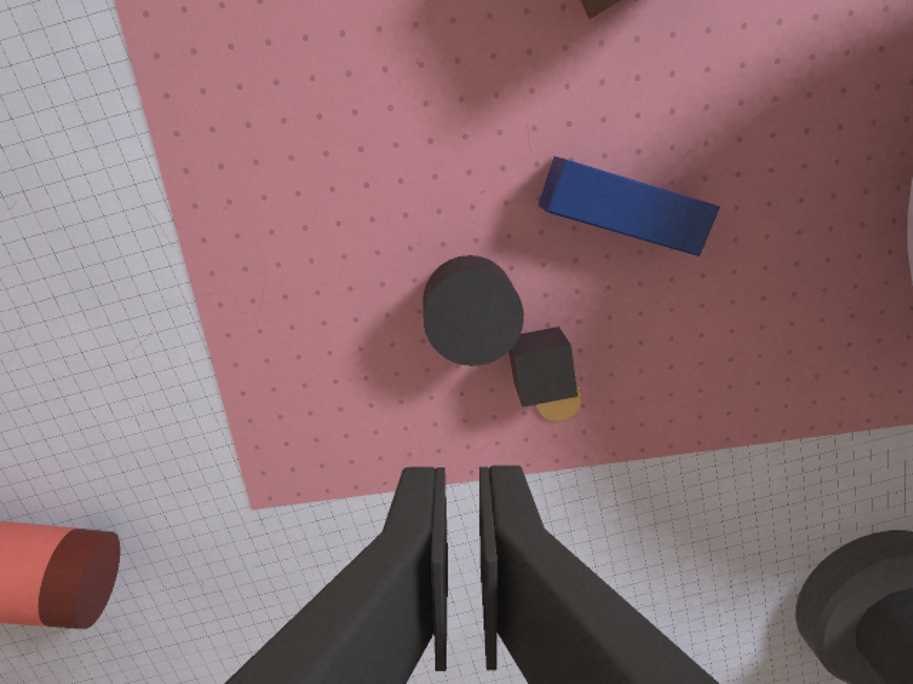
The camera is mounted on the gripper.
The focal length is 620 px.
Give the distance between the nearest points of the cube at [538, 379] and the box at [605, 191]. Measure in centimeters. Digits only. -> 4.8
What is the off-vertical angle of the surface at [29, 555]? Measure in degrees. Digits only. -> 27
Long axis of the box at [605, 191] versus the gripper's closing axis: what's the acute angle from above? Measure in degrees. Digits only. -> 17
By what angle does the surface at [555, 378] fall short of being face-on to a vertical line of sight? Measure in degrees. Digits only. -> 0
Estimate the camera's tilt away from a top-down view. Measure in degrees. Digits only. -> 20
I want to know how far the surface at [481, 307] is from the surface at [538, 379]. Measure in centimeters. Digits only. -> 4.1
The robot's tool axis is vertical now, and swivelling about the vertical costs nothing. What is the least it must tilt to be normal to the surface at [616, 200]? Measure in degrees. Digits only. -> 0
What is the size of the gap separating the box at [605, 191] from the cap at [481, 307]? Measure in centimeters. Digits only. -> 3.0
